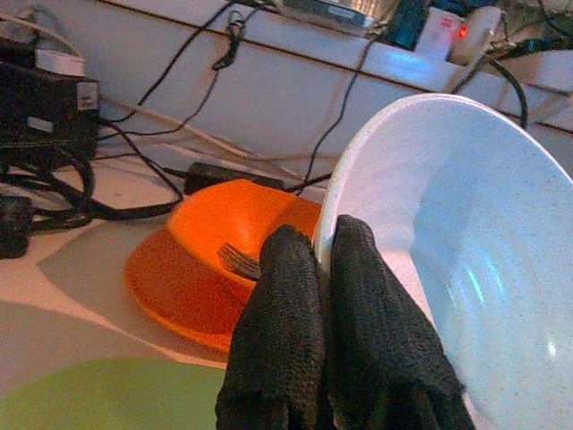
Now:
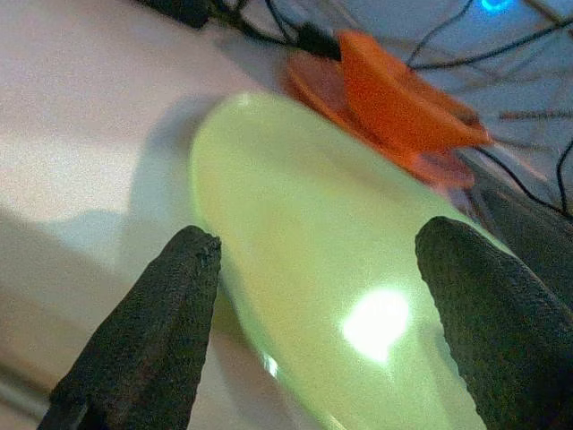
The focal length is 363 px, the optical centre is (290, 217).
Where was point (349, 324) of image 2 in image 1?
out of view
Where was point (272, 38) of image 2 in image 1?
[136, 208]
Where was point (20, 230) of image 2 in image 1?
out of view
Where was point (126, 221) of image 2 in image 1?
out of view
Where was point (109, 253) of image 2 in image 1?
out of view
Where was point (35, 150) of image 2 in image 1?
out of view
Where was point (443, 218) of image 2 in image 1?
on the gripper
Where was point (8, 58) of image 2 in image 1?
out of view
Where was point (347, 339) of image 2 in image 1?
out of view
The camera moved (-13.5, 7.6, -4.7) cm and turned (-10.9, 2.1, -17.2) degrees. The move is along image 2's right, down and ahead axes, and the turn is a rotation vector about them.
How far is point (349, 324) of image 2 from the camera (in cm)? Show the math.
Same point in image 1: out of view, so can't triangulate
Depth ≈ 14.5 cm
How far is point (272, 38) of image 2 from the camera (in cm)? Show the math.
Same point in image 1: (136, 208)
Lens distortion: small
Without the rotation = (136, 208) rotated by (10.9, -2.1, 17.2) degrees = (135, 88)
Disparity in x = 135 - 272 = -137 px
Pixels from centre = 135 - 290 = -155 px
Depth = (focal length * move right - pixels from centre * move ahead) / disparity = (363 * (-13.5) - (-155) * (-4.7)) / (-137) = (-4900.5 - 728.5) / (-137) = -5629 / (-137) = 41.1 cm
